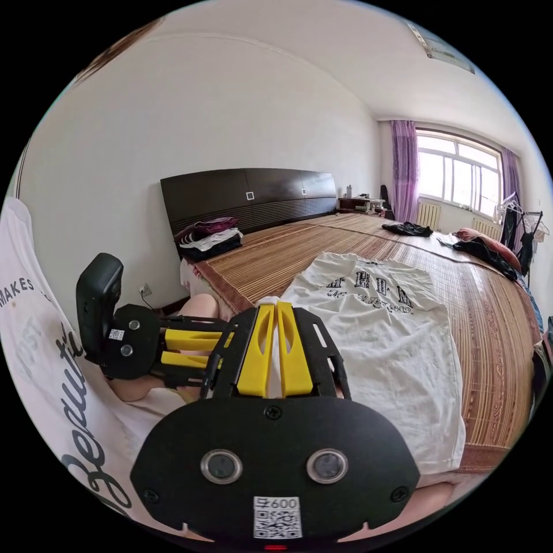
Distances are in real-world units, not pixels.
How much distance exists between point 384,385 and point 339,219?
199.7cm

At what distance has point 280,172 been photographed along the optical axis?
1808 millimetres

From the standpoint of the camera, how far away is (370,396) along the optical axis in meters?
0.284

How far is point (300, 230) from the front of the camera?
4.938ft

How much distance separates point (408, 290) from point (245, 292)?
717 millimetres

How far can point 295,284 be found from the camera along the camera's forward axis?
0.704 metres

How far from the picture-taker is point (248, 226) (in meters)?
1.773

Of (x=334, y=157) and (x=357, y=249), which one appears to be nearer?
(x=357, y=249)

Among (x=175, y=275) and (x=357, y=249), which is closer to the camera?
(x=357, y=249)

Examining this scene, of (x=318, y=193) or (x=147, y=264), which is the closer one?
(x=147, y=264)

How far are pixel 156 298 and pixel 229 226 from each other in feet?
3.757

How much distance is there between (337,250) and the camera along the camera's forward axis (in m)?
1.003

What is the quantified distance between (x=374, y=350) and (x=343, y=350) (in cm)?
9.4

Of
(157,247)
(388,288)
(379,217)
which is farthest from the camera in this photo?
(379,217)

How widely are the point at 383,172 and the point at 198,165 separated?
5252 mm

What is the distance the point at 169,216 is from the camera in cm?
123.3

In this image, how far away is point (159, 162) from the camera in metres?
1.022

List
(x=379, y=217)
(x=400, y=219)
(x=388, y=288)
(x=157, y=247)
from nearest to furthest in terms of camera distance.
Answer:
(x=388, y=288), (x=157, y=247), (x=379, y=217), (x=400, y=219)

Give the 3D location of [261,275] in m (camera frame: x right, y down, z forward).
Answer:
(-0.076, -0.036, 0.813)

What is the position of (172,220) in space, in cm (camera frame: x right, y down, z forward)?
(-96.4, -57.3, 126.3)

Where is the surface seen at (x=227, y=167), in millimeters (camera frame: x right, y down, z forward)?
(-528, -1240, 1465)

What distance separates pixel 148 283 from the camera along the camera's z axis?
4.479 feet

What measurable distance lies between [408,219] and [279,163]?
4.300 metres
